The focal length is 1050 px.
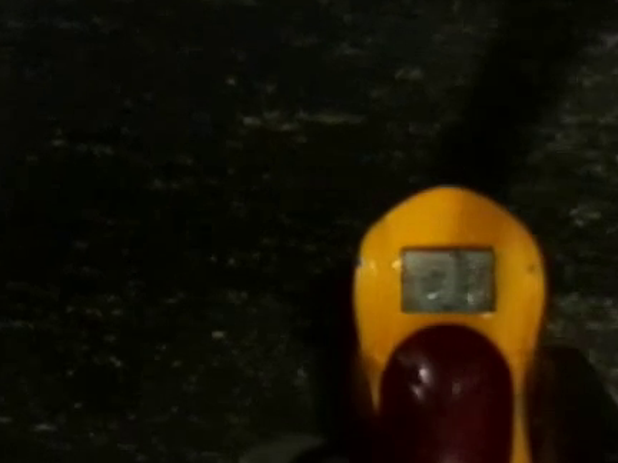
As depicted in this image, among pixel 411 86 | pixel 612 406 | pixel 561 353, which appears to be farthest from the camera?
pixel 411 86

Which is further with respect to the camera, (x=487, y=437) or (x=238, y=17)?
(x=238, y=17)

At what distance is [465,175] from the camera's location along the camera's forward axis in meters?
0.191

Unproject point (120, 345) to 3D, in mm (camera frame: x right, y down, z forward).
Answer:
(-36, 22, 197)

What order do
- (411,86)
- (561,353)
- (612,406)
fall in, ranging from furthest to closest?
1. (411,86)
2. (561,353)
3. (612,406)

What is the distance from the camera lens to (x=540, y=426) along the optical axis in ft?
0.549

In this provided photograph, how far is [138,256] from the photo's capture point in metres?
0.195

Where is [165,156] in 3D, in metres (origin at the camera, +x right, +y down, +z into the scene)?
(-0.027, -0.014, 0.193)

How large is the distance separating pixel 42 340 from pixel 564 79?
0.107 meters

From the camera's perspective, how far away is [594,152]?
0.190 m

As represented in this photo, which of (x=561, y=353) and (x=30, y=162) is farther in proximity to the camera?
(x=30, y=162)

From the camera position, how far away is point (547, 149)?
0.624 ft

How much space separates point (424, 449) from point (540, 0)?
0.269 ft

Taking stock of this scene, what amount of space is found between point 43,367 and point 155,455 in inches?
1.08

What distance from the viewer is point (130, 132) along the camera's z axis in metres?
0.193

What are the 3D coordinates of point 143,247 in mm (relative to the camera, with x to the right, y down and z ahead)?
(-31, 3, 195)

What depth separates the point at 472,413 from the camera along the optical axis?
0.522 ft

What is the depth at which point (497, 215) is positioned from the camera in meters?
0.170

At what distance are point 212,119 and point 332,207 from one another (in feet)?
0.089

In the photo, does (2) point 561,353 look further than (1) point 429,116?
No

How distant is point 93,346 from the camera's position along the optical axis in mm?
198

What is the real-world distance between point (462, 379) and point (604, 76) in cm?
6.4

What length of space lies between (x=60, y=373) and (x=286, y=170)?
0.192 ft
